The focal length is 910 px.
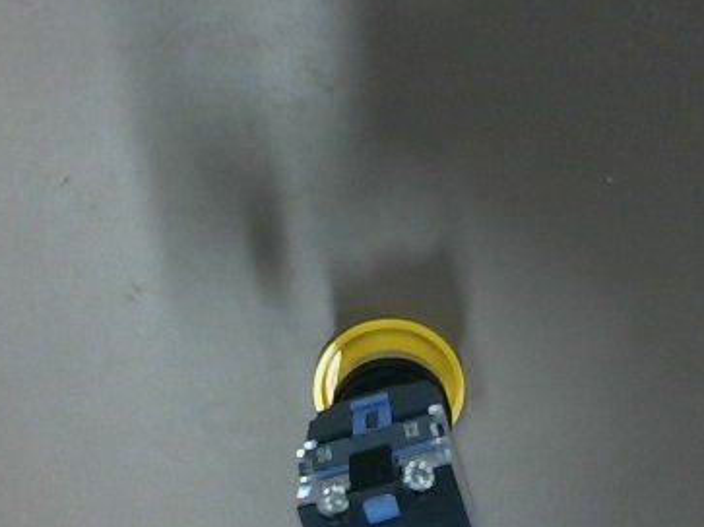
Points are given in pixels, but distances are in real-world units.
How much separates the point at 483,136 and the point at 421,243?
0.03 metres

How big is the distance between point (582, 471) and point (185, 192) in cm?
13.1

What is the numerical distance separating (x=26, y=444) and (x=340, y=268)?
0.10m

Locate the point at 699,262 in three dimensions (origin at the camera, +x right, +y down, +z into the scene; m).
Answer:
(0.089, 0.000, 0.228)

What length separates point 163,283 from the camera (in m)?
0.23

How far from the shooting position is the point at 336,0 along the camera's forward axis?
8.19 inches

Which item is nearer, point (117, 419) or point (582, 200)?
point (582, 200)

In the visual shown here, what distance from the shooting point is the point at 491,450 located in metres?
0.25

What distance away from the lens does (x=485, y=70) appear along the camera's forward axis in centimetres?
21.3

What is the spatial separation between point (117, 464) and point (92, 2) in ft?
0.40

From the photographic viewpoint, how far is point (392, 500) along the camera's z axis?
0.581ft

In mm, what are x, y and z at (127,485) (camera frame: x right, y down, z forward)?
(-61, 60, 252)

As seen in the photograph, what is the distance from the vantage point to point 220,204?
22.5 cm

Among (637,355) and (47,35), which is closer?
(47,35)

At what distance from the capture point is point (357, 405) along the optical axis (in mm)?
196

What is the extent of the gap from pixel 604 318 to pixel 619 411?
0.03 m

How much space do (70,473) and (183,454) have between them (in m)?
0.03

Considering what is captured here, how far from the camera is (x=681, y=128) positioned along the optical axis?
21.6 centimetres

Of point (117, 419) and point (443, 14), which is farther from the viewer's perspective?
point (117, 419)

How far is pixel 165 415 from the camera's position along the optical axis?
9.65 inches

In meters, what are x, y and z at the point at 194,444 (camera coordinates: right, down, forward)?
(-0.042, 0.049, 0.248)
